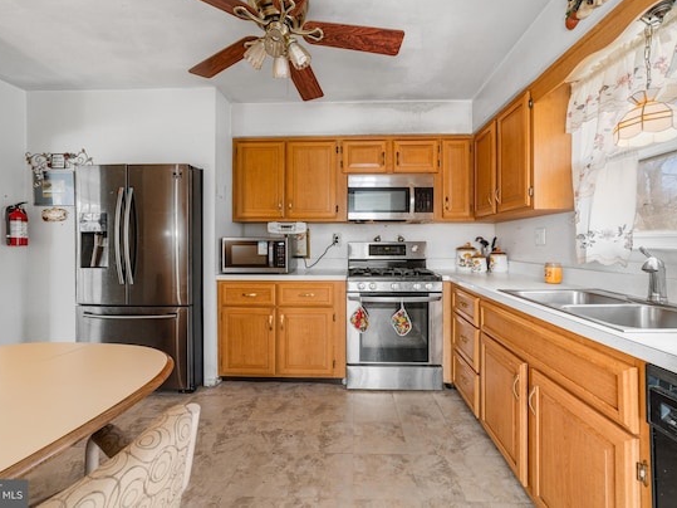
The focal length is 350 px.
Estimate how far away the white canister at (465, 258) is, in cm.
318.9
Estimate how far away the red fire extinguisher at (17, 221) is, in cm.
284.6
